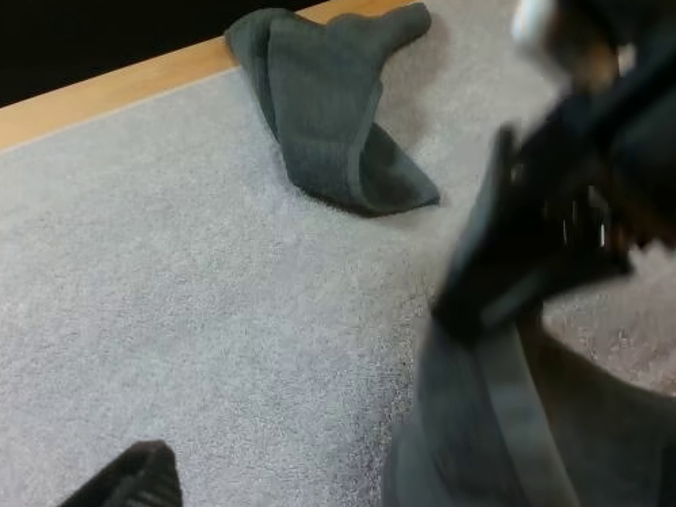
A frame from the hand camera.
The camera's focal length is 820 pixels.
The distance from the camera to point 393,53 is 29 in.
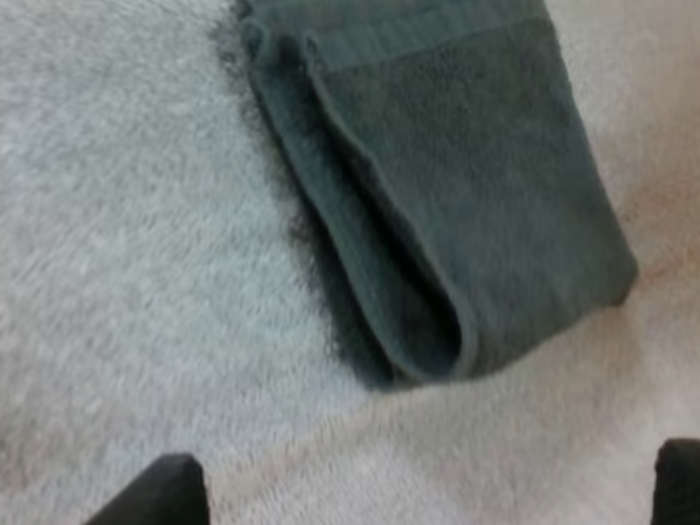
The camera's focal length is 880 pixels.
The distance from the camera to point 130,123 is 11 in.
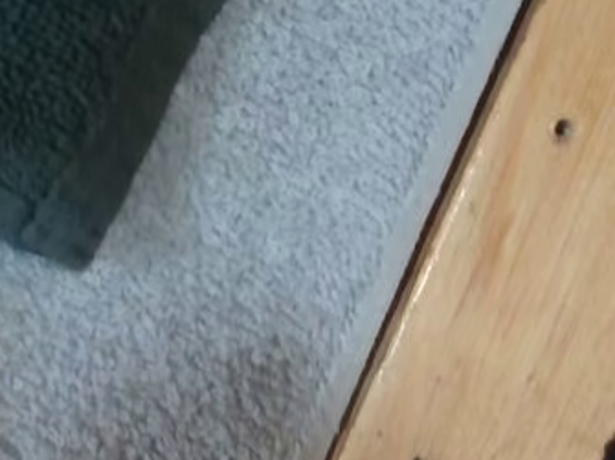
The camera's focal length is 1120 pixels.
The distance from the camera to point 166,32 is 7 in.
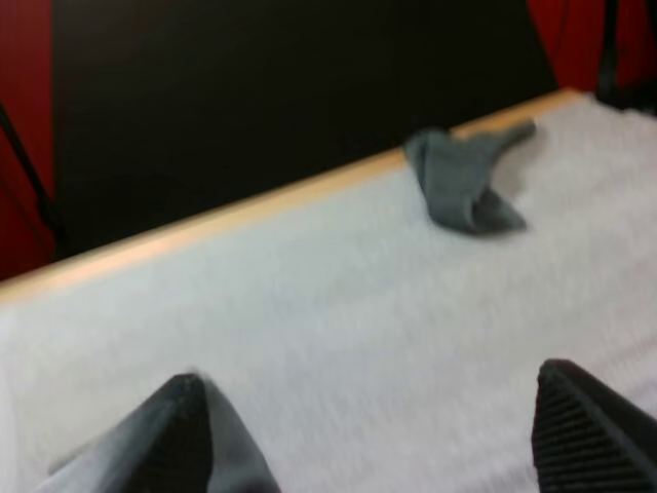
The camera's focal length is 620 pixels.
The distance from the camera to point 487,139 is 34 in.
